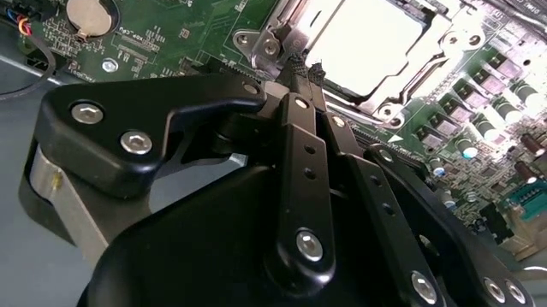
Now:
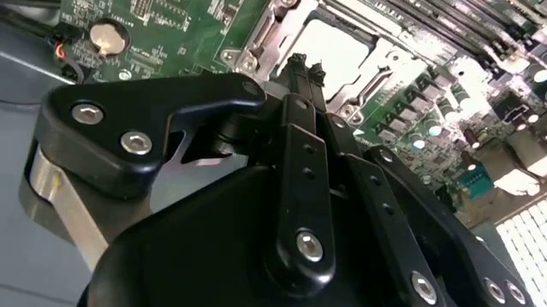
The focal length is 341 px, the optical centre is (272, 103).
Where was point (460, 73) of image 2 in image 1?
[526, 62]
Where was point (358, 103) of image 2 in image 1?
[400, 101]
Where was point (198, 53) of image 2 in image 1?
[204, 36]
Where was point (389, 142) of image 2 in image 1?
[431, 150]
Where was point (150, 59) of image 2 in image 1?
[143, 44]
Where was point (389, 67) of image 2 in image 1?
[443, 54]
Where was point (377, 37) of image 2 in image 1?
[433, 13]
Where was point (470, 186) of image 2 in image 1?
[525, 204]
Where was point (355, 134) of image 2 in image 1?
[392, 141]
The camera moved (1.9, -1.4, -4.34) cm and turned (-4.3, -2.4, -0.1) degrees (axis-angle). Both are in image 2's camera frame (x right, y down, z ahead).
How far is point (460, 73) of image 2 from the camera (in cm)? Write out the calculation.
In image 1: (526, 62)
Lens distortion: small
Without the rotation = (526, 62) rotated by (4.3, 2.4, 0.1) degrees = (552, 34)
Parallax in x = 552 - 460 = 92 px
Pixels from centre = 552 - 272 = 280 px
Depth = (focal length * move right - pixels from centre * move ahead) / parallax = (341 * 1.9 - 280 * (-4.34)) / 92 = (647.9 - (-1215.2)) / 92 = 1863.1 / 92 = 20.3 cm
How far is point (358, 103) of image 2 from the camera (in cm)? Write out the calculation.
In image 1: (400, 101)
Lens distortion: small
Without the rotation = (400, 101) rotated by (4.3, 2.4, 0.1) degrees = (417, 75)
Parallax in x = 417 - 358 = 59 px
Pixels from centre = 417 - 272 = 145 px
Depth = (focal length * move right - pixels from centre * move ahead) / parallax = (341 * 1.9 - 145 * (-4.34)) / 59 = (647.9 - (-629.3)) / 59 = 1277.2 / 59 = 21.6 cm
